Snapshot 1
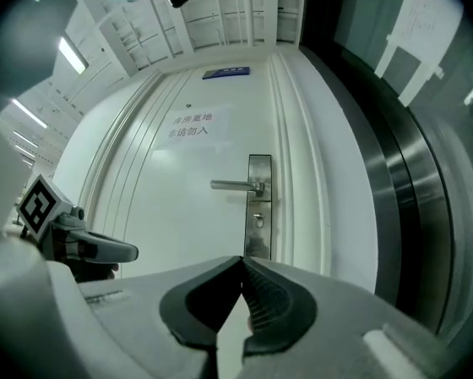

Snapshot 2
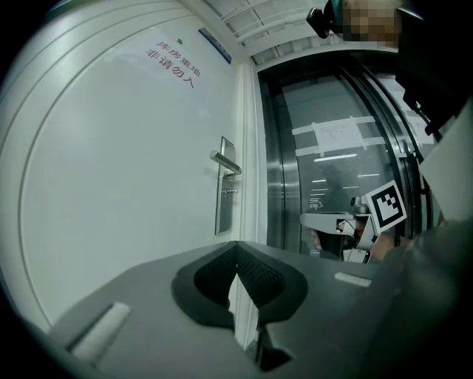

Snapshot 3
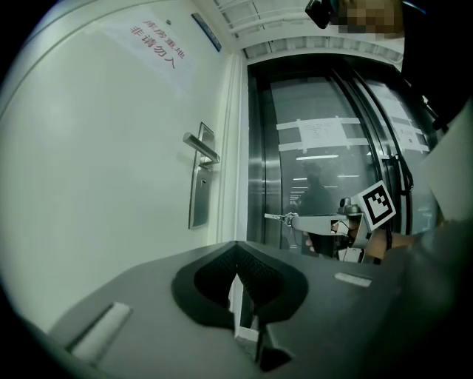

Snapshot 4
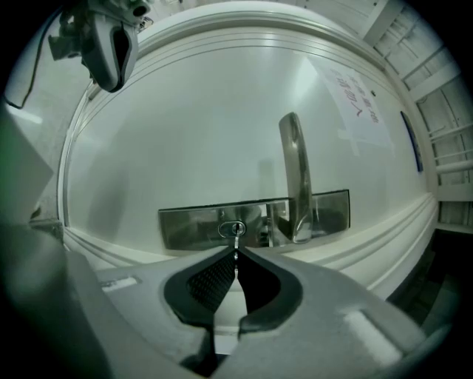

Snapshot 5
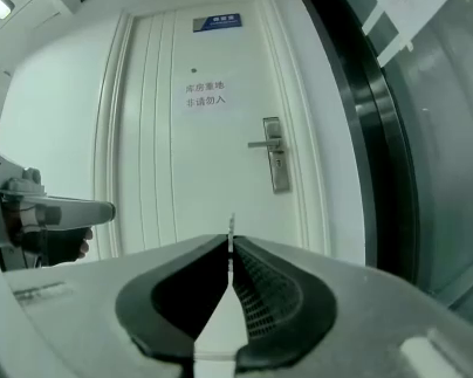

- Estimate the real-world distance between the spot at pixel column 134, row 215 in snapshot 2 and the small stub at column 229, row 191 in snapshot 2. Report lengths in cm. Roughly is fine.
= 27
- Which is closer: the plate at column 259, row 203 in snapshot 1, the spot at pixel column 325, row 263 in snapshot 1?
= spot at pixel column 325, row 263 in snapshot 1
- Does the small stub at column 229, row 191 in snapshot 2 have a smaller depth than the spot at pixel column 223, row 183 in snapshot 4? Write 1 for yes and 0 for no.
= 0
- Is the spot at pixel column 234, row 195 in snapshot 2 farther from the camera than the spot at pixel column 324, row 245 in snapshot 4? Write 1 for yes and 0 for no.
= 1
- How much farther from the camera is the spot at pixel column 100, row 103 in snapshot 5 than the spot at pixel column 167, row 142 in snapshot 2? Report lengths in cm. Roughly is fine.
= 46
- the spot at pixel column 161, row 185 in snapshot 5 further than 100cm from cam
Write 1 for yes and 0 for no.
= 0
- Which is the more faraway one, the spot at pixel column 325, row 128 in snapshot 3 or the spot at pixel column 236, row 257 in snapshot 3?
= spot at pixel column 325, row 128 in snapshot 3
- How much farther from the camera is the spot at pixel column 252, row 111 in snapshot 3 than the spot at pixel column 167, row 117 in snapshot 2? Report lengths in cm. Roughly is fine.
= 50
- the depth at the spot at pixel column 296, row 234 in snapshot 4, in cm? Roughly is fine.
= 9
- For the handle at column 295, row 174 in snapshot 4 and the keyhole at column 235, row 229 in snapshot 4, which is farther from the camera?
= keyhole
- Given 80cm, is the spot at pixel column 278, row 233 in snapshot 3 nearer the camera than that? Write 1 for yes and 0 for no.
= 1
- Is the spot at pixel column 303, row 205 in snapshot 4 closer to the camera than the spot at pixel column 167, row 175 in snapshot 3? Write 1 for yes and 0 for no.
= 1
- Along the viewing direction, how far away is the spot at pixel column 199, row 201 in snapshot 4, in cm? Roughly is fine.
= 17
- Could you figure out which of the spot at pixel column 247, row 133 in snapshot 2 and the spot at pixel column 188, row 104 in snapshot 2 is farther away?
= spot at pixel column 247, row 133 in snapshot 2
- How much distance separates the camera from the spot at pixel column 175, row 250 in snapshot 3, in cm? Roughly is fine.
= 23
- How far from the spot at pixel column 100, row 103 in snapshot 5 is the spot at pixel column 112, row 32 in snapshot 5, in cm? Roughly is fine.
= 54
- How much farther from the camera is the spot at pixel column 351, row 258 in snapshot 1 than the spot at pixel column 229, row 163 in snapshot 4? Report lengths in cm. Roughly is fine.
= 5
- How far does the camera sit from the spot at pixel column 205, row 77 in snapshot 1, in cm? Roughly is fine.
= 60
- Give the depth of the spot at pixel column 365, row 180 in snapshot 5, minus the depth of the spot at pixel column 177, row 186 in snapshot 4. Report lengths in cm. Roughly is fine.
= 48
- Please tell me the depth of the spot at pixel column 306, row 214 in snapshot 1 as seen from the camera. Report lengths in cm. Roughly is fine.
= 27
